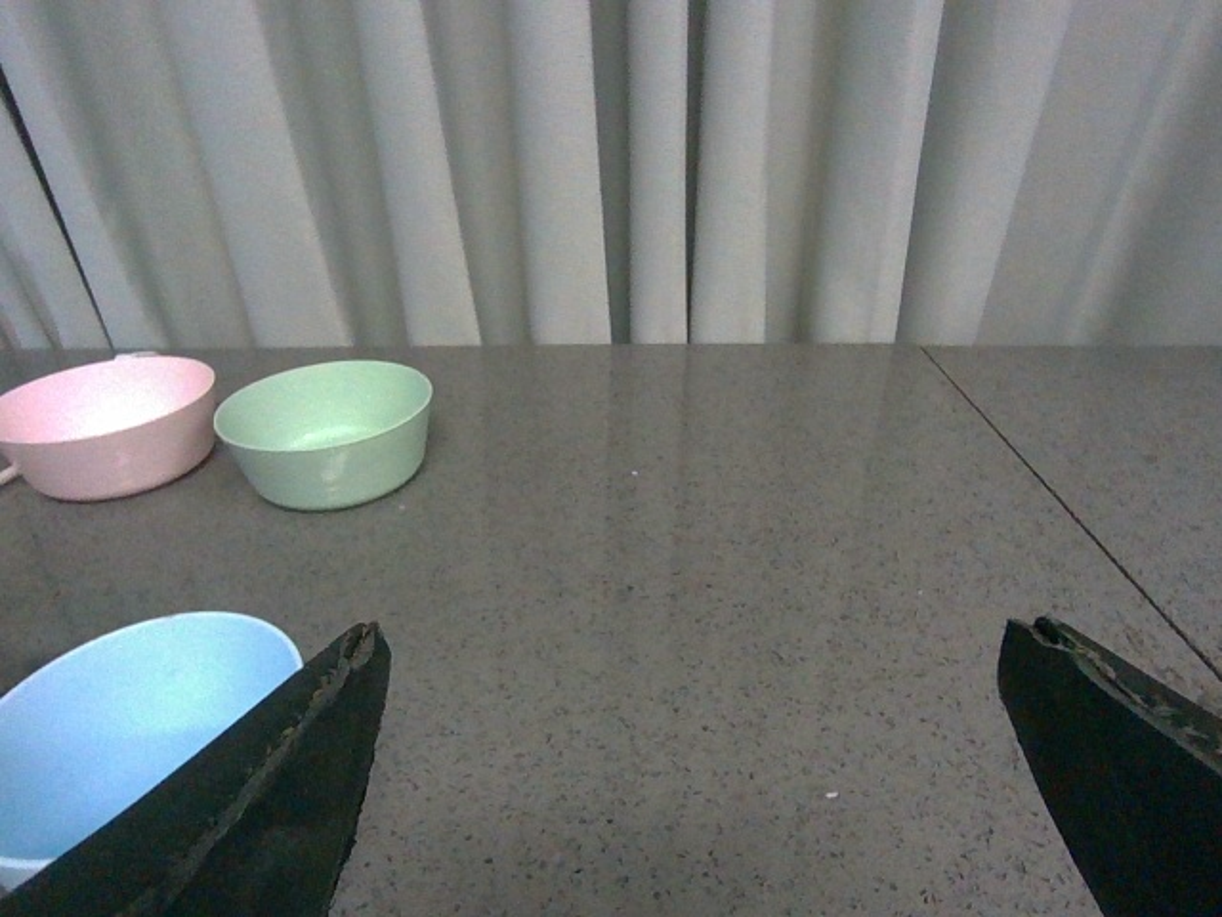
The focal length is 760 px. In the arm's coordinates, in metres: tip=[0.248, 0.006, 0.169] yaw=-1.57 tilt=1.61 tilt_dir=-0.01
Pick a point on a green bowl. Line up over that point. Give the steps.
Green bowl: pixel (298, 463)
Going straight down, the gripper lands: below the picture
Offset right in the picture ≈ -0.167 m
Offset up in the picture ≈ 0.257 m
Picture right, in the arm's axes = (cos(yaw), sin(yaw)) = (cos(-1.57), sin(-1.57)) = (0.001, -1.000)
Picture up, in the arm's axes = (-sin(yaw), cos(yaw)) = (1.000, 0.001)
Move = offset right · picture right + offset up · picture up = -0.167 · (0.001, -1.000) + 0.257 · (1.000, 0.001) = (0.257, 0.167) m
Target = tip + move = (0.248, 0.006) + (0.257, 0.167) = (0.505, 0.173) m
Length of the move = √(0.257² + 0.167²) = 0.306 m
Lined up already (within 0.02 m)? 0.306 ≥ 0.02, so no
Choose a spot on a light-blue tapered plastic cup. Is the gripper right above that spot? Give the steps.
Light-blue tapered plastic cup: pixel (125, 707)
Going straight down, the gripper lands: below the picture
Offset right in the picture ≈ -0.152 m
Offset up in the picture ≈ 0.082 m
Picture right, in the arm's axes = (cos(yaw), sin(yaw)) = (cos(-1.57), sin(-1.57)) = (0.001, -1.000)
Picture up, in the arm's axes = (-sin(yaw), cos(yaw)) = (1.000, 0.001)
Move = offset right · picture right + offset up · picture up = -0.152 · (0.001, -1.000) + 0.082 · (1.000, 0.001) = (0.082, 0.152) m
Target = tip + move = (0.248, 0.006) + (0.082, 0.152) = (0.330, 0.158) m
Length of the move = √(0.082² + 0.152²) = 0.173 m
Lined up (within 0.02 m)? 0.173 ≥ 0.02, so no
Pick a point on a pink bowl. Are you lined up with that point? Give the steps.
Pink bowl: pixel (73, 453)
Going straight down, the gripper lands: below the picture
Offset right in the picture ≈ -0.291 m
Offset up in the picture ≈ 0.272 m
Picture right, in the arm's axes = (cos(yaw), sin(yaw)) = (cos(-1.57), sin(-1.57)) = (0.001, -1.000)
Picture up, in the arm's axes = (-sin(yaw), cos(yaw)) = (1.000, 0.001)
Move = offset right · picture right + offset up · picture up = -0.291 · (0.001, -1.000) + 0.272 · (1.000, 0.001) = (0.272, 0.291) m
Target = tip + move = (0.248, 0.006) + (0.272, 0.291) = (0.520, 0.297) m
Length of the move = √(0.272² + 0.291²) = 0.398 m
Lined up (within 0.02 m)? 0.398 ≥ 0.02, so no
